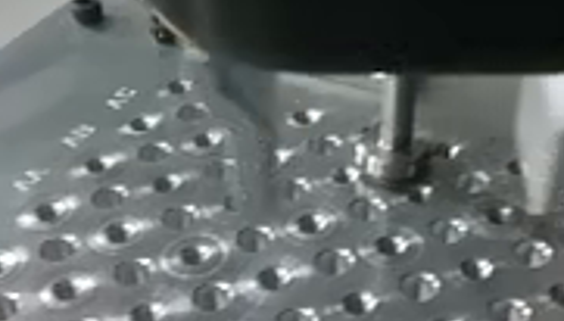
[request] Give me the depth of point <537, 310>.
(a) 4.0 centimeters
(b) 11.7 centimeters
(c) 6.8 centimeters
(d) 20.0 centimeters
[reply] d
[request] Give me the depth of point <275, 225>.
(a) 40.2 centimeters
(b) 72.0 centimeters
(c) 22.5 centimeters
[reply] c
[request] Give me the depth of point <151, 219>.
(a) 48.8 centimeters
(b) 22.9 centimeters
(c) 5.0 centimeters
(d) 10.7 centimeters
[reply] b
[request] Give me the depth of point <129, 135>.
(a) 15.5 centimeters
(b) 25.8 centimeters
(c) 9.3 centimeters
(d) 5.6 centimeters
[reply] b
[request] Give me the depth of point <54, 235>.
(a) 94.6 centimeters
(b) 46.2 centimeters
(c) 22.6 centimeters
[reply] c
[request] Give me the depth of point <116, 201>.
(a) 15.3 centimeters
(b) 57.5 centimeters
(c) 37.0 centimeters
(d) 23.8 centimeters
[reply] d
